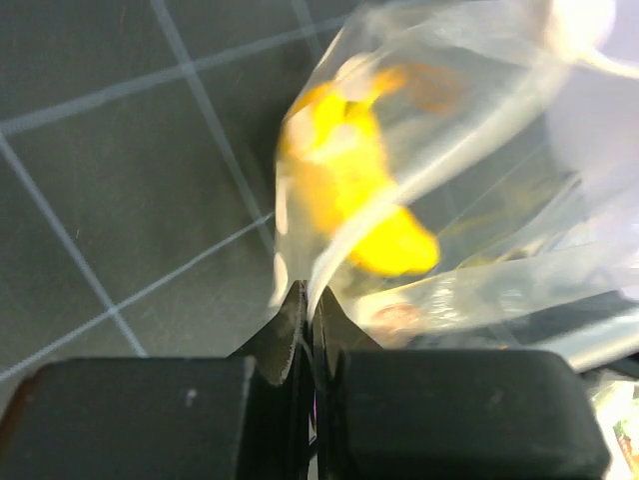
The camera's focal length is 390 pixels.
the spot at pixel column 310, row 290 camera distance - 130 mm
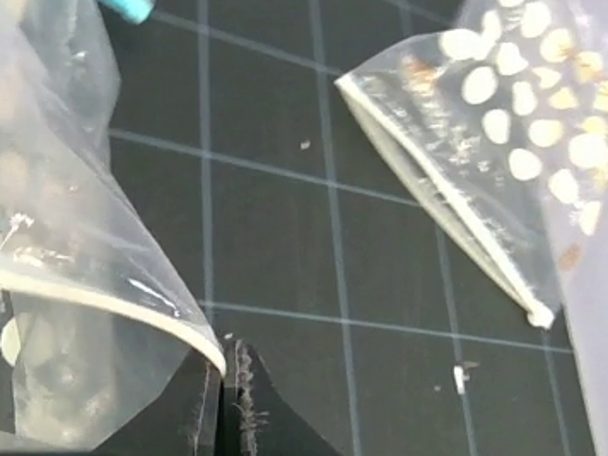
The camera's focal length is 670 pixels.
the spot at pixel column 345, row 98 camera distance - 536 mm
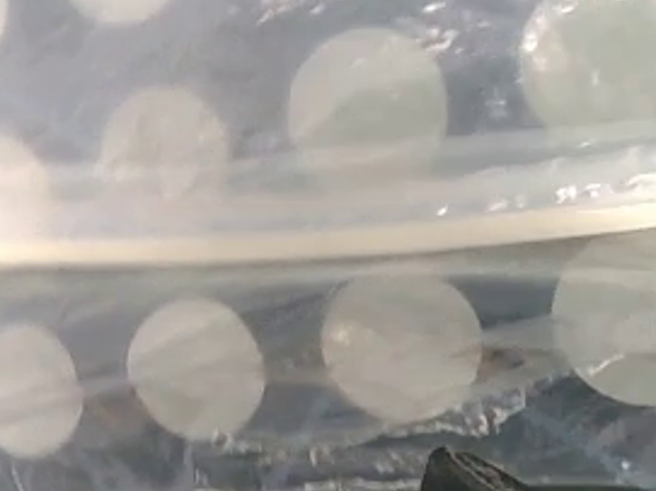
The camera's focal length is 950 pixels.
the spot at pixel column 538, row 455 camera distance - 174 mm
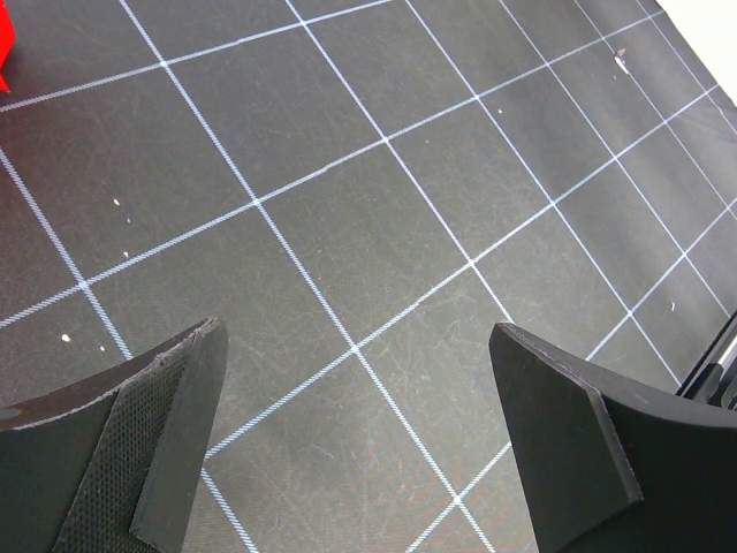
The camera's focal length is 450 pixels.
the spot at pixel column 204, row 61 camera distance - 296 mm
